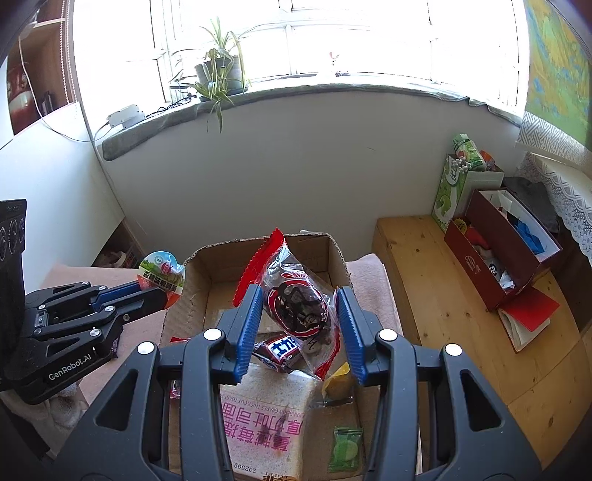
Question: Can you tell me which is farther away, the spot at (304, 394) or the spot at (455, 97)? Answer in JSON.
Answer: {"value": "spot at (455, 97)"}

Question: Is the distance from the camera to the spot at (477, 263) greater than the distance to the spot at (117, 216)? Answer in JSON.
Answer: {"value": false}

Question: Between the spot at (117, 216) and the spot at (455, 97), what's the distance? Answer in centimetres. Answer in JSON.
Answer: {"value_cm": 123.1}

Question: If you measured straight from the spot at (374, 224) to the spot at (477, 263) with a ruler, what would you get? Answer in centimetres. Answer in JSON.
Answer: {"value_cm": 38.4}

